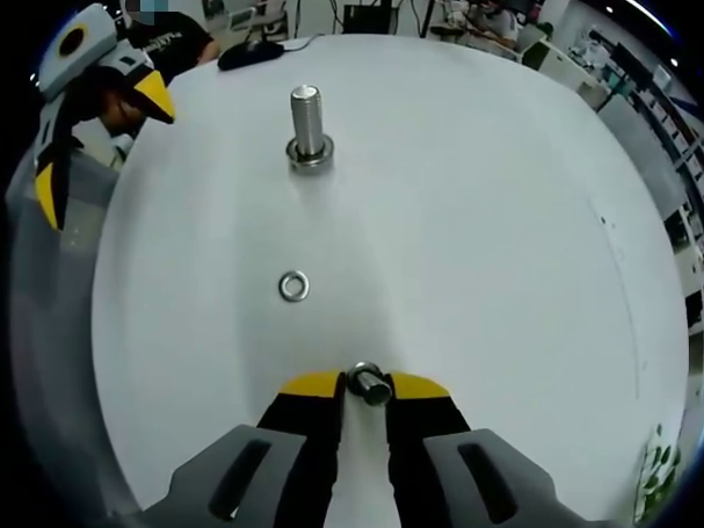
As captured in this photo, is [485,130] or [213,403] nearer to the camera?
[213,403]

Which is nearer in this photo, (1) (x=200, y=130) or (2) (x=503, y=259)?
(2) (x=503, y=259)

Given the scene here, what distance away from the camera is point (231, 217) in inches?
6.45

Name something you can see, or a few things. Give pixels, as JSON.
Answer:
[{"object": "small bolt", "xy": [371, 382]}]

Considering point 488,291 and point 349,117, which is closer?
point 488,291

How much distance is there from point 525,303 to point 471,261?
0.056 metres

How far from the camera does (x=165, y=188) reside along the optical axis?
0.175 metres

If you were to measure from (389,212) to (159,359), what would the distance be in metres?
0.196

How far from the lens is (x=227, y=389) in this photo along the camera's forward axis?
123mm

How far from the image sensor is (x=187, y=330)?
134mm

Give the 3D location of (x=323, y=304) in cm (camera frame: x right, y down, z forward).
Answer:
(-1.7, 2.4, 14.5)

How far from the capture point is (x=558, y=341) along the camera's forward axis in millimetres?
138

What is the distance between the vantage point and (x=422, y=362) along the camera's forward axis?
13.4 centimetres

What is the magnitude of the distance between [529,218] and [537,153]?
0.120 meters

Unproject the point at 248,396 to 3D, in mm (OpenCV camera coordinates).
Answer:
(-62, 79, 123)

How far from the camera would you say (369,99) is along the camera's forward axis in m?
0.221

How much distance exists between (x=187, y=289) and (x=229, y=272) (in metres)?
0.036

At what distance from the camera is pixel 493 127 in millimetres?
221
